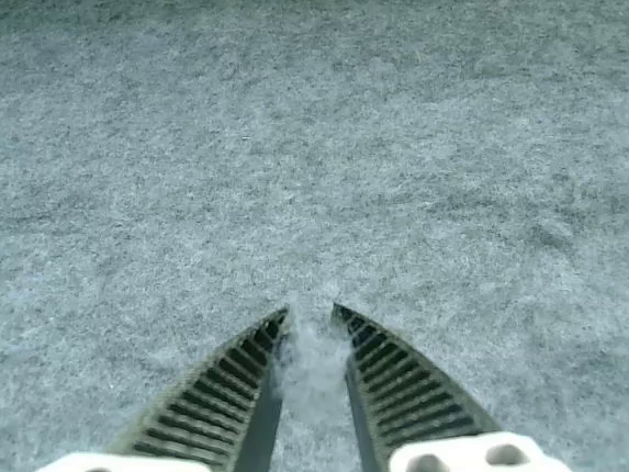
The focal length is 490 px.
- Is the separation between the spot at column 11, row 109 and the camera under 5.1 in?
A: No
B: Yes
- A
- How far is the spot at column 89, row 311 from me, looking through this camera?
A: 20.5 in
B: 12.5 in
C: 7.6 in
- C
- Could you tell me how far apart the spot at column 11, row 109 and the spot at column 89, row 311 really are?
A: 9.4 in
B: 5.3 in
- B
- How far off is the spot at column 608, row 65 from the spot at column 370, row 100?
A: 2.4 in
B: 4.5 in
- B
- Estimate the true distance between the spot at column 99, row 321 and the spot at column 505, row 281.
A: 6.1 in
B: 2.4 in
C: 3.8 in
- A
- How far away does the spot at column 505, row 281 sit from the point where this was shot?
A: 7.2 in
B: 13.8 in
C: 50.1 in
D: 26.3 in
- A
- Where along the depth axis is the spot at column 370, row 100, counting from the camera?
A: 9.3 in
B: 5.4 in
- A
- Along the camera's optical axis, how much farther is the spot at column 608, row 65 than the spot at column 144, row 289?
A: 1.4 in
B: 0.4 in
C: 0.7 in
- A
